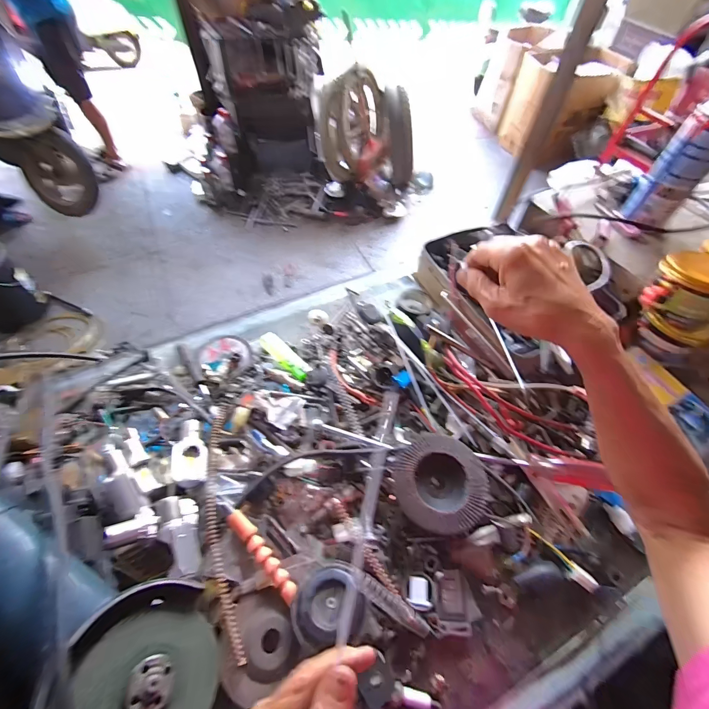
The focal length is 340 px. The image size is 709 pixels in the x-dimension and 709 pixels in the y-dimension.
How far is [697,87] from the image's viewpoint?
87.9 centimetres

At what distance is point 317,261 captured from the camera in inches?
83.26

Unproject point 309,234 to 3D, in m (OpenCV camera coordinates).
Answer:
(-0.296, -0.786, 2.227)

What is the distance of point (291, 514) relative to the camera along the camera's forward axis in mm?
367

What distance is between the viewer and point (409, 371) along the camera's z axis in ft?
1.447

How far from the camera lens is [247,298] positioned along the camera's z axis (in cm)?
187.6

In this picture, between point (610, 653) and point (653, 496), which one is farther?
point (610, 653)

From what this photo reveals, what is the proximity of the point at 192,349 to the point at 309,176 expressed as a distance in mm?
2203

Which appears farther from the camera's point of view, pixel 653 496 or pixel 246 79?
pixel 246 79

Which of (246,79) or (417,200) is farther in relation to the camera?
(417,200)

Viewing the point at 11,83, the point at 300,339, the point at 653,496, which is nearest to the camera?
the point at 653,496

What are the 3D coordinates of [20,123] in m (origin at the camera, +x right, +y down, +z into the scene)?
(-1.606, -1.108, 1.635)

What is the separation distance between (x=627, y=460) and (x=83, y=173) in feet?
8.573

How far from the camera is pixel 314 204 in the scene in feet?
7.423

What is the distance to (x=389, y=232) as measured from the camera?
2192 mm

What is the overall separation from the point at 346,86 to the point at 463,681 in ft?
8.050

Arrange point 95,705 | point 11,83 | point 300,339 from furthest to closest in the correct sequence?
point 11,83, point 300,339, point 95,705

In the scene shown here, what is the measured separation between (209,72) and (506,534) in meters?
2.906

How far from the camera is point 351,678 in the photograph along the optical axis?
212 mm

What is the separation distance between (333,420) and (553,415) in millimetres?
278

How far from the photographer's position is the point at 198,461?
372mm

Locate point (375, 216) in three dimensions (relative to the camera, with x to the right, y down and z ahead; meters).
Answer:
(0.139, -0.897, 2.207)

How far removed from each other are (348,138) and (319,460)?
2.275m
